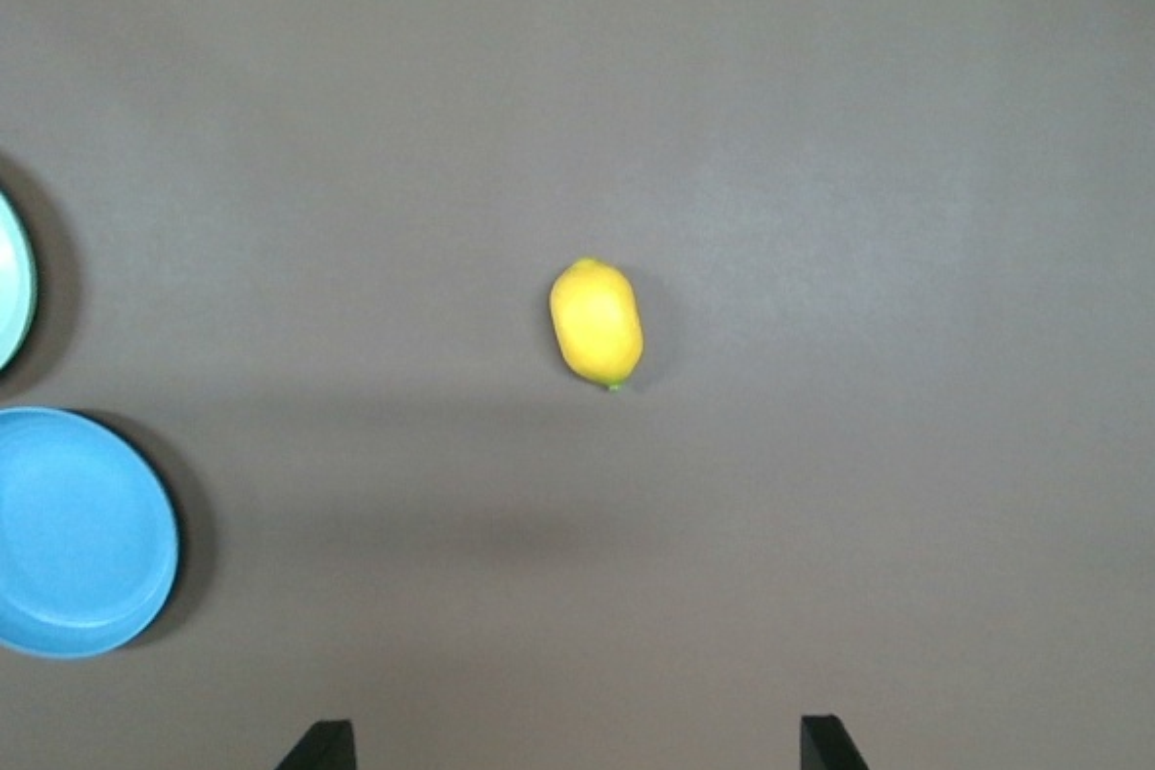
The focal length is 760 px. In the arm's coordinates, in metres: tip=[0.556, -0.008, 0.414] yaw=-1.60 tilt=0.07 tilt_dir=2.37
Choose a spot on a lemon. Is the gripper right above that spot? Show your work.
Lemon: at (597, 323)
Where the gripper would land: (635, 440)
Gap right in the picture: about -0.024 m
Gap up in the picture: about 0.087 m
Picture right, in the arm's axes = (cos(yaw), sin(yaw)) = (cos(-1.60), sin(-1.60)) = (-0.029, -1.000)
Picture up, in the arm's axes = (-sin(yaw), cos(yaw)) = (1.000, -0.029)
Move = gap right * picture right + gap up * picture up = -0.024 * (-0.029, -1.000) + 0.087 * (1.000, -0.029) = (0.088, 0.021) m
Target = tip + move = (0.556, -0.008) + (0.088, 0.021) = (0.644, 0.013) m
Length of the move = sqrt(0.088^2 + 0.021^2) = 0.090 m
Lined up (within 0.02 m)? 0.090 >= 0.02, so no
